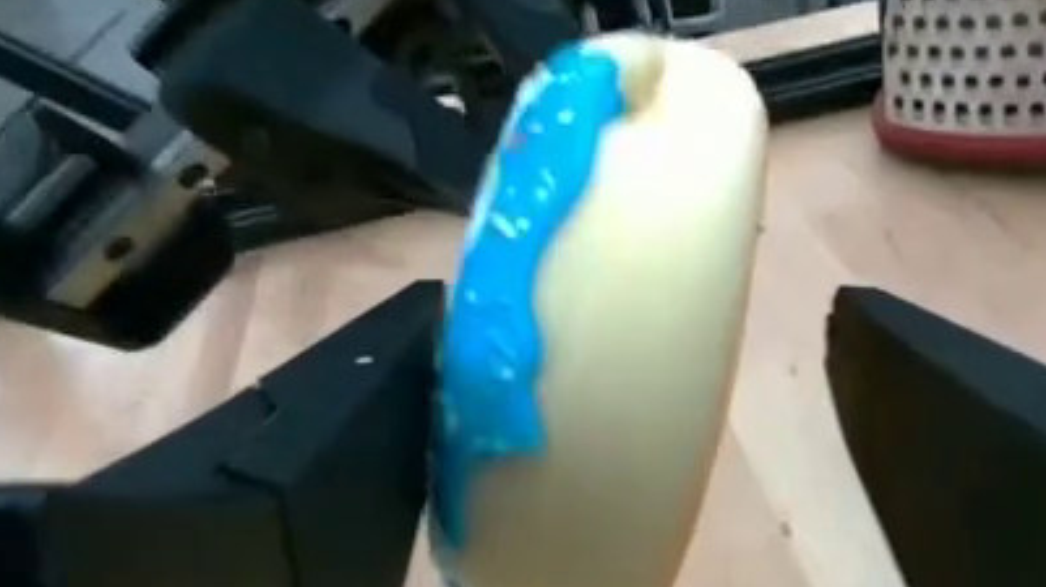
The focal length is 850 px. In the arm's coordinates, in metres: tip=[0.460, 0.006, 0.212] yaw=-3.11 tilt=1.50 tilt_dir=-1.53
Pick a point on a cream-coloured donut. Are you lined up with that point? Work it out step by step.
Cream-coloured donut: at (596, 309)
Going straight down, the gripper lands at: (633, 314)
Gap right in the picture ≈ -0.003 m
Gap up in the picture ≈ -0.025 m
Picture right, in the arm's axes = (cos(yaw), sin(yaw)) = (cos(-3.11), sin(-3.11)) = (-1.000, -0.032)
Picture up, in the arm's axes = (-sin(yaw), cos(yaw)) = (0.032, -1.000)
Move = gap right × picture right + gap up × picture up = -0.003 × (-1.000, -0.032) + (-0.025) × (0.032, -1.000) = (0.002, 0.025) m
New position = tip + move = (0.460, 0.006) + (0.002, 0.025) = (0.462, 0.031) m
Length of the move = √(0.002² + 0.025²) = 0.025 m
Lined up (within 0.02 m)? 0.025 ≥ 0.02, so no
